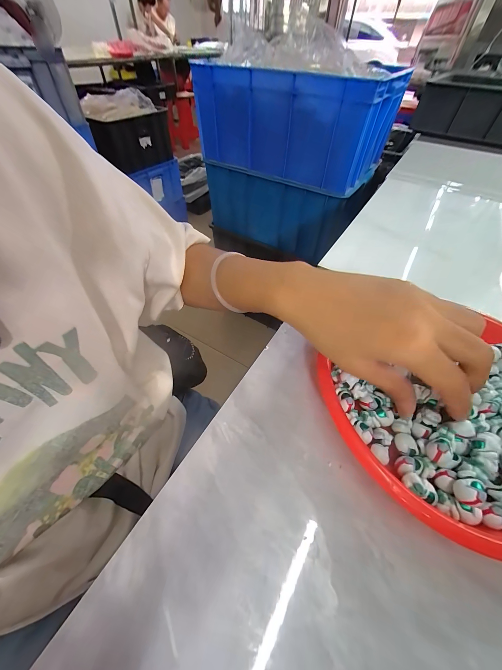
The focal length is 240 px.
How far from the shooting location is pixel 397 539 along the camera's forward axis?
0.492ft

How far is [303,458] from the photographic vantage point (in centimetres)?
17.8

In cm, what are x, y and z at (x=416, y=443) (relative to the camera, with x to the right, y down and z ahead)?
(11.7, 7.6, 17.1)

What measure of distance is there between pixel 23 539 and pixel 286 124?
2.951 ft

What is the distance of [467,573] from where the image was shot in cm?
13.9

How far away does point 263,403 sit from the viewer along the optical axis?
0.202m

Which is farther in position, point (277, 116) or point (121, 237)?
point (277, 116)

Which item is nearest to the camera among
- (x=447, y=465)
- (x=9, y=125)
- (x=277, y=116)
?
(x=9, y=125)

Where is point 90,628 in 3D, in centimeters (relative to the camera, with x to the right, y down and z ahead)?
(-8.3, 15.2, 12.5)

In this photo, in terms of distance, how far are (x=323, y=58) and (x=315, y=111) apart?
135 mm

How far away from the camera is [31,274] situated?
0.473 ft

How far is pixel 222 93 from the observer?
670mm

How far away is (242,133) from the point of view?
2.288 ft

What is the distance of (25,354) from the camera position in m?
0.159

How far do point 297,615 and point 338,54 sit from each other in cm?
95.2

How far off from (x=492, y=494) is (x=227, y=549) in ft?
0.568

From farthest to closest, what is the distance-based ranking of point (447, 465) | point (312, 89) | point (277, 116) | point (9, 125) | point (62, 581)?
point (277, 116)
point (312, 89)
point (62, 581)
point (447, 465)
point (9, 125)

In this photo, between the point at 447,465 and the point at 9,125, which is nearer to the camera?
the point at 9,125

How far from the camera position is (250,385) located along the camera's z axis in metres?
0.212

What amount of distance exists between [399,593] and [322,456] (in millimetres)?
76

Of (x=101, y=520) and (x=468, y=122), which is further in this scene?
(x=468, y=122)

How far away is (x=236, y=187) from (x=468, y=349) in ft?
2.948

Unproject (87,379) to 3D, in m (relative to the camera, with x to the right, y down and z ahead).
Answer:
(-0.125, 0.034, 0.185)
